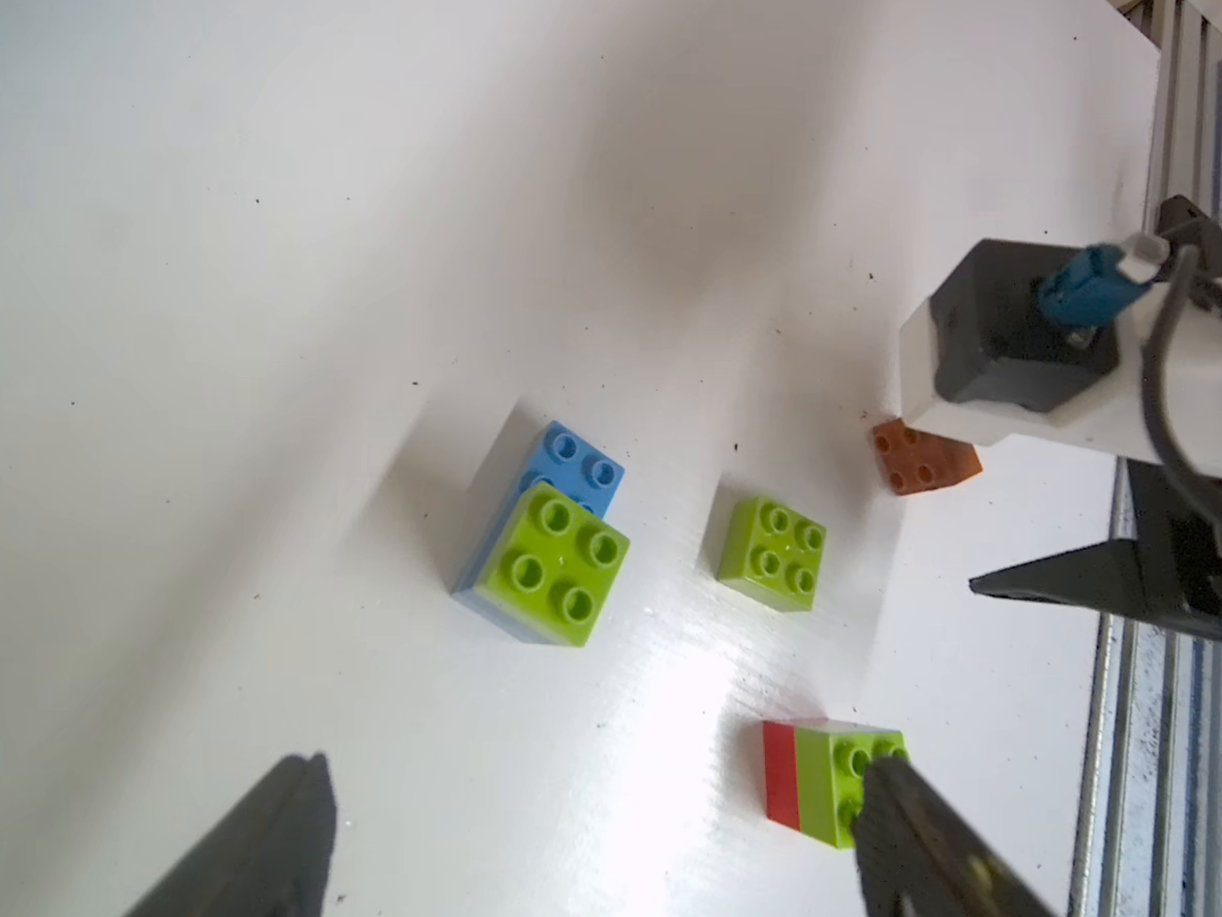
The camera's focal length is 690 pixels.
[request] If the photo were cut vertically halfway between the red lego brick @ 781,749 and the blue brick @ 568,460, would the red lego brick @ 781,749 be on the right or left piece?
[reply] right
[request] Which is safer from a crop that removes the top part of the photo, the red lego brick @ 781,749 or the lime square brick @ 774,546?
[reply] the red lego brick
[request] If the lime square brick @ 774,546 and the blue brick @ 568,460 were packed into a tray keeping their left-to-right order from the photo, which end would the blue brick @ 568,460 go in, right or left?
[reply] left
